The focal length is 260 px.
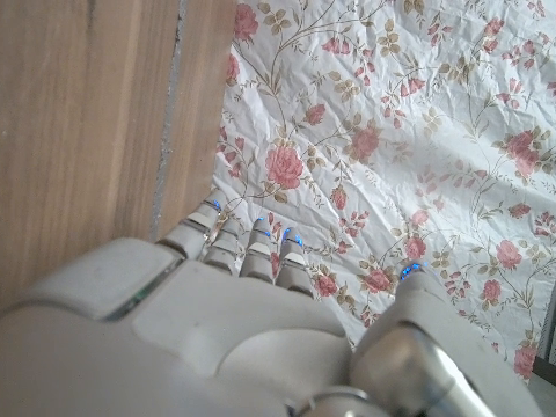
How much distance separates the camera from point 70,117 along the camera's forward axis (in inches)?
5.30

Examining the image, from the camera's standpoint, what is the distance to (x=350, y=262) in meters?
0.545

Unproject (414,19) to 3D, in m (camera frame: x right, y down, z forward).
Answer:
(0.268, -0.342, 0.511)

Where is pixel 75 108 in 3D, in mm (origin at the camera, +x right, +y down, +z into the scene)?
(-103, -47, 137)

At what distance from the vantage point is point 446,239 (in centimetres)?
55.3

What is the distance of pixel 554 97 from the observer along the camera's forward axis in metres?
0.532

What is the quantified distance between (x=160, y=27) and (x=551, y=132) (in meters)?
0.761

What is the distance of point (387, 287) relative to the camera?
1.826 ft

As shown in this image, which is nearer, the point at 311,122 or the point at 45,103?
the point at 45,103

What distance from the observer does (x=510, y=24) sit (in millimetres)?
510

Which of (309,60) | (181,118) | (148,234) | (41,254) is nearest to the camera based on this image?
(41,254)

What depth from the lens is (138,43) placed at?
0.187 meters

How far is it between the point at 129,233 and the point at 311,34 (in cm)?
47.7

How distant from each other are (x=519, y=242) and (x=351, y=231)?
39.7 cm

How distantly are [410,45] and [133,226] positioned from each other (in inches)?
22.85

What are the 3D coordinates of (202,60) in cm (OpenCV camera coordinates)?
(-9.7, -17.5, 34.3)

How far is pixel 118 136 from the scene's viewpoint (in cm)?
17.9

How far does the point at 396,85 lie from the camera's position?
52.7 centimetres

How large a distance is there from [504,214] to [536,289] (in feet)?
0.610

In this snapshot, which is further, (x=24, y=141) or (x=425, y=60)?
(x=425, y=60)

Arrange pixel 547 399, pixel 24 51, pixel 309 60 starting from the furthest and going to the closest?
1. pixel 547 399
2. pixel 309 60
3. pixel 24 51

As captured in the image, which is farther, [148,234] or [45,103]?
[148,234]

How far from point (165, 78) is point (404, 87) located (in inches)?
18.79
